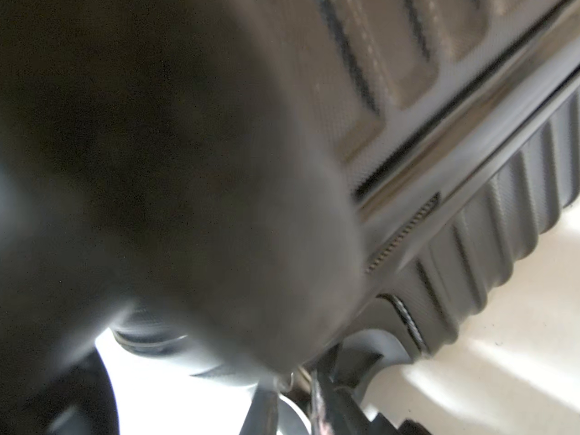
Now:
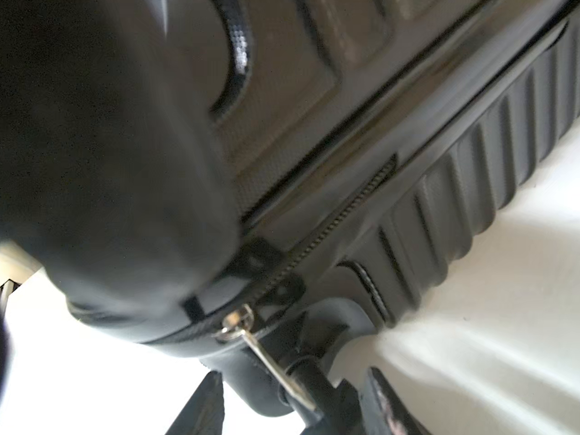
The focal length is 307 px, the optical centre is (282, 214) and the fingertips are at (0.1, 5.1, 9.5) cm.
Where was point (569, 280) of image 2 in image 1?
out of view
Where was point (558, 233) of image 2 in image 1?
out of view
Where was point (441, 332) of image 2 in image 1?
[477, 360]
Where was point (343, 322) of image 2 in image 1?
[377, 351]
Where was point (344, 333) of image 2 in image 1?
[378, 362]
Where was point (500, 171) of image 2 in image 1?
[542, 196]
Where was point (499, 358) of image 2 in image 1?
[534, 386]
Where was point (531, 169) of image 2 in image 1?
[576, 190]
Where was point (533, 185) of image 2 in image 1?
[578, 207]
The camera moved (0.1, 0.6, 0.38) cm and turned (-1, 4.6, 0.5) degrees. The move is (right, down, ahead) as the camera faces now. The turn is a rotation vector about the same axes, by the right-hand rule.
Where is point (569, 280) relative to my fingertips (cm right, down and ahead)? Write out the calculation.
Same point in image 1: out of view, so can't triangulate
Depth ≈ 13.9 cm
Right of the camera ≈ 13.0 cm
Down from the camera ≈ 2.8 cm
Offset = (right, down, depth) − fingertips = (13.0, 2.8, 13.9) − (0.1, 5.1, 9.5) = (12.9, -2.3, 4.4) cm
Between the fingers? no
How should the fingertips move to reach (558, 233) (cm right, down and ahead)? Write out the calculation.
Same point in image 1: out of view, so can't triangulate
Depth ≈ 15.1 cm
Right of the camera = (x − centre x) × depth / focal length = (558 − 282) × 15.1 / 307 = 13.6 cm
Down from the camera = (y − centre y) × depth / focal length = (233 − 214) × 15.1 / 307 = 0.9 cm
Offset = (right, down, depth) − fingertips = (13.6, 0.9, 15.1) − (0.1, 5.1, 9.5) = (13.5, -4.2, 5.6) cm
Between the fingers? no
